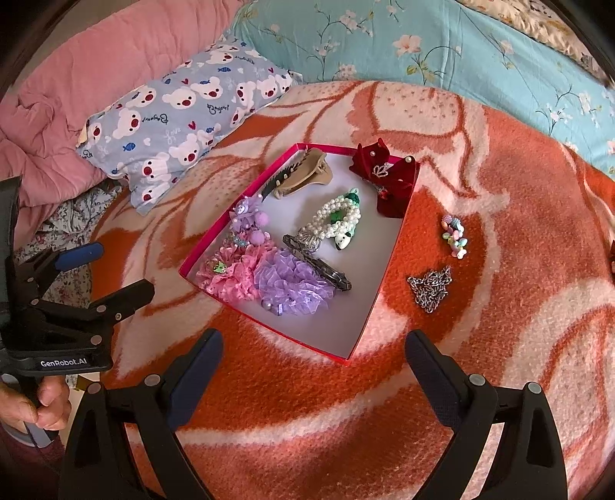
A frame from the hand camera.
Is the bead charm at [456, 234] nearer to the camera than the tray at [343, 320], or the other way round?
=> In the depth comparison of the tray at [343, 320] and the bead charm at [456, 234], the closer one is the tray.
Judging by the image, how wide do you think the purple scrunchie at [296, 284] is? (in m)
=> Side to side, the width of the purple scrunchie at [296, 284] is about 0.070 m.
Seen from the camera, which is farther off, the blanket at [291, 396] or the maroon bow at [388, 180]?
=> Between the blanket at [291, 396] and the maroon bow at [388, 180], the greater distance from the camera belongs to the maroon bow.
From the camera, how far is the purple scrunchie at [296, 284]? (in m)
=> The depth at the purple scrunchie at [296, 284] is 0.205 m.
